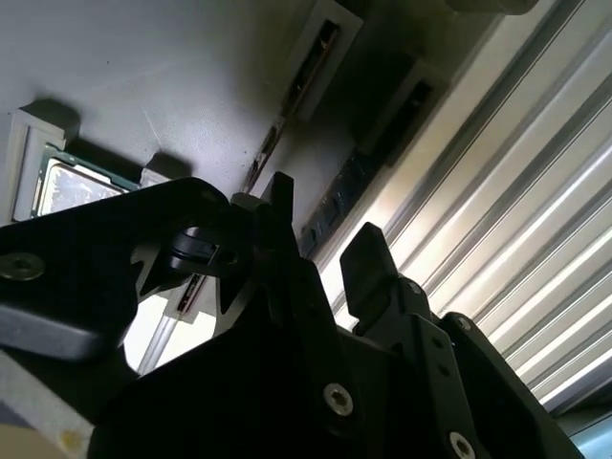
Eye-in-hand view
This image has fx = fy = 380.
What is the depth separation between pixel (x=507, y=415) and pixel (x=592, y=291), the farther of the two? -> About 5.1 in further away.
I need to know if pixel (x=123, y=253) is closer than 6.6 in to the camera. (Y/N) -> Y
distance camera pixel (x=126, y=325) -> Maybe 2.5 in.
What's the length of the vector from pixel (x=126, y=325) to pixel (x=507, y=415)? -> Approximately 3.2 in.
i need the depth for pixel (x=18, y=272) -> It's 2.5 in away.
Tell me the distance between the camera and pixel (x=286, y=15). -> The depth is 5.2 in.
